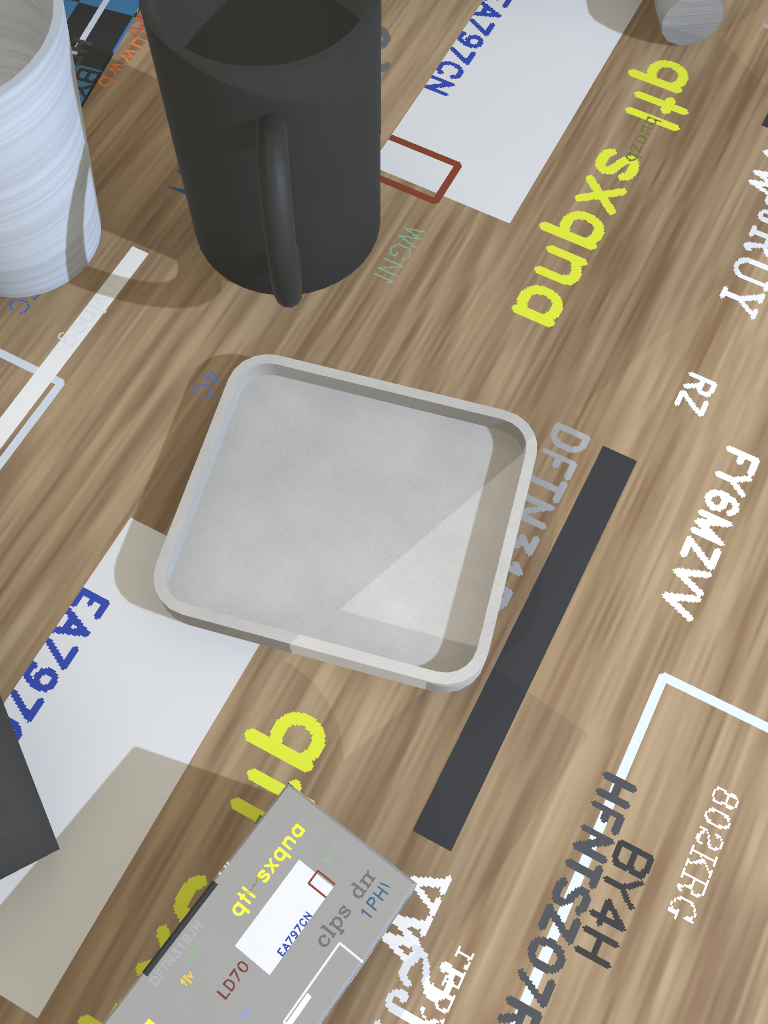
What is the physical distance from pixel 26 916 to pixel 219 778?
0.071 meters

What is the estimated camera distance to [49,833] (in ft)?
1.066

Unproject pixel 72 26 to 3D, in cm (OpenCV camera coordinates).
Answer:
(-14.2, -22.1, 47.3)

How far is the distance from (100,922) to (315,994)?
0.081m

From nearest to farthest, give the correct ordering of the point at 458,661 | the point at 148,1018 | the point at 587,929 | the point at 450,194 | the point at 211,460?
the point at 148,1018, the point at 587,929, the point at 458,661, the point at 211,460, the point at 450,194

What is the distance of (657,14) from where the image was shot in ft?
1.537

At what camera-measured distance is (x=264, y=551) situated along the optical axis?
369 mm

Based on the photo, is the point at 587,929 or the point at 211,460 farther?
the point at 211,460

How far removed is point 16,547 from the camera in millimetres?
372

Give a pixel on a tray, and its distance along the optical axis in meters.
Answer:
(350, 522), 0.374 meters

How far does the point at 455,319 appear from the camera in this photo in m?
0.413

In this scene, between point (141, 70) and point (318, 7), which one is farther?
point (141, 70)

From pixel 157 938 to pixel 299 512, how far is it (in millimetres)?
147

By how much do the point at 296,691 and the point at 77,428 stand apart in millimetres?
132

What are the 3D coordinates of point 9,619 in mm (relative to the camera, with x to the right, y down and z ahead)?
(-130, 37, 361)

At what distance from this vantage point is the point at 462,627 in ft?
1.175

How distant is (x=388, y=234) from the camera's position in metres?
0.430

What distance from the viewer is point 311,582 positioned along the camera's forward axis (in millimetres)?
364
